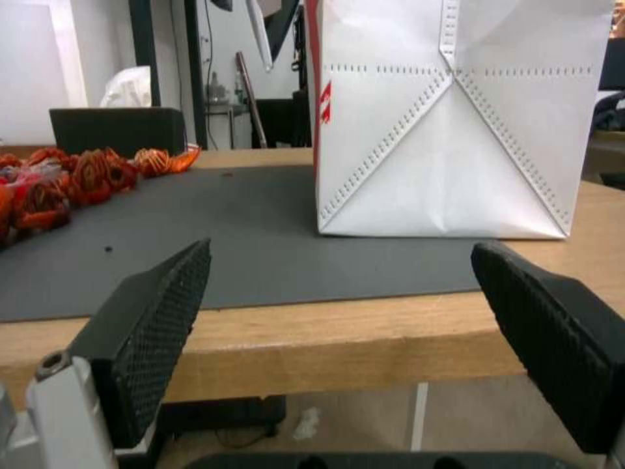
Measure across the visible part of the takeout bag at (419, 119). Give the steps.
Actual size ≈ 19.2 cm
Edge pixels: (316, 119), (590, 119)
Size in pixels = 590 − 316 = 274 px
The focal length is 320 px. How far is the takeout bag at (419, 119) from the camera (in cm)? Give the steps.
Distance = focal length × actual size ÷ size in pixels = 320 × 19.2 ÷ 274 = 22.4 cm
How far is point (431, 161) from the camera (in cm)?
23.8
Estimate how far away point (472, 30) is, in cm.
21.8
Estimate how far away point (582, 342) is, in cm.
7.2
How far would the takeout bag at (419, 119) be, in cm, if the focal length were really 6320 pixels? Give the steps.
Distance = focal length × actual size ÷ size in pixels = 6320 × 19.2 ÷ 274 = 442.9 cm
